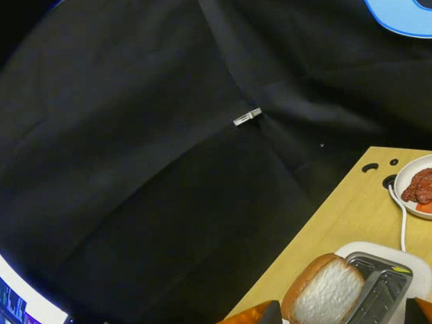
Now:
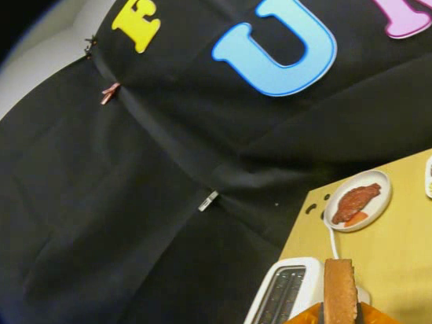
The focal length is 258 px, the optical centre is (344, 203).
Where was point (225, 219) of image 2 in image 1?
[257, 141]
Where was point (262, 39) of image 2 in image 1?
out of view
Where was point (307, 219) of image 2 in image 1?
[363, 178]
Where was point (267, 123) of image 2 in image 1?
[366, 58]
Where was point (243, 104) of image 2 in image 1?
[345, 27]
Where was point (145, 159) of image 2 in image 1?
[193, 54]
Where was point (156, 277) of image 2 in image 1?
[151, 194]
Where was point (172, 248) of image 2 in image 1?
[182, 164]
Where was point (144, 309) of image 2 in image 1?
[124, 227]
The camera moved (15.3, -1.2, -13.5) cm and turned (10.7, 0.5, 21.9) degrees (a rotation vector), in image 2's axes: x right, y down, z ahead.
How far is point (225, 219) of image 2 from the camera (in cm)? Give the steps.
In image 1: (257, 141)
Lens distortion: too large to triangulate
Depth ≈ 102.5 cm
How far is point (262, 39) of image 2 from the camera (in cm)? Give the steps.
In image 1: out of view, so can't triangulate
Depth ≈ 52.4 cm
